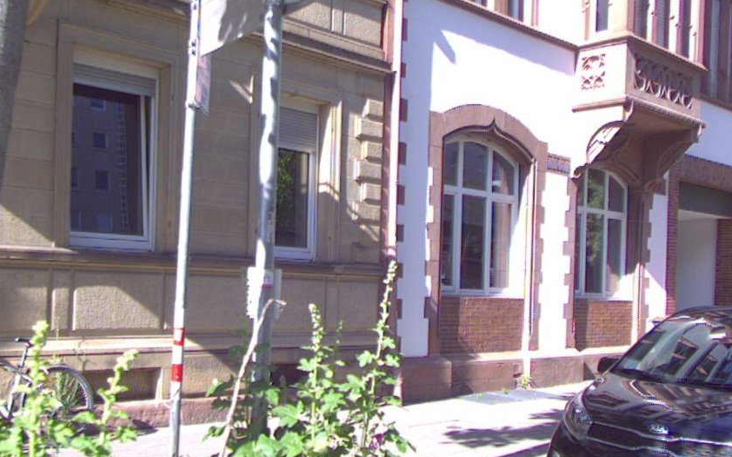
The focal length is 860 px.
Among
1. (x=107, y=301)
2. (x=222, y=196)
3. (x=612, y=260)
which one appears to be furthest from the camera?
(x=612, y=260)

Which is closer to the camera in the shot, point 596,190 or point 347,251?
point 347,251

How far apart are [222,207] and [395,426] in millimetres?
2832

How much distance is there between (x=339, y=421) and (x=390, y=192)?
313 centimetres

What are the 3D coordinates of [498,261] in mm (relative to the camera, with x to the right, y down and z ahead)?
(1999, 500, 13774)

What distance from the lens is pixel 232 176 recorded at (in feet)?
29.6

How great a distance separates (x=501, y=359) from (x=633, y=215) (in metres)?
4.98

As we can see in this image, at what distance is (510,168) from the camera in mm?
13761

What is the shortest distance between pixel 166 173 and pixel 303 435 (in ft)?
9.21

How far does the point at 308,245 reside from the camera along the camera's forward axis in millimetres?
10187

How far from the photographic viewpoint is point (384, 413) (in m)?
9.75

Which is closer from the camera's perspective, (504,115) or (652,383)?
(652,383)

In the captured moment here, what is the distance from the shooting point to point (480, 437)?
8622 mm

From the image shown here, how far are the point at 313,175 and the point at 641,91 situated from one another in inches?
242

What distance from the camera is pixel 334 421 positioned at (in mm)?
8964

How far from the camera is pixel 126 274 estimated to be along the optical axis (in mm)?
8020

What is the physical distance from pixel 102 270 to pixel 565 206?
325 inches

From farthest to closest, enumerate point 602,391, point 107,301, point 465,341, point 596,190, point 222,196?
1. point 596,190
2. point 465,341
3. point 222,196
4. point 107,301
5. point 602,391

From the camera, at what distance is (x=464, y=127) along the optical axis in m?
12.1

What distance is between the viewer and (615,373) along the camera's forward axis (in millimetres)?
5950

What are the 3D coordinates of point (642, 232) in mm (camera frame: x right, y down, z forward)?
(4749, 98, 16003)

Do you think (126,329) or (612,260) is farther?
(612,260)

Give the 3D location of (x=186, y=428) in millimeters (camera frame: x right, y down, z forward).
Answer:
(-1710, 1836, 7990)
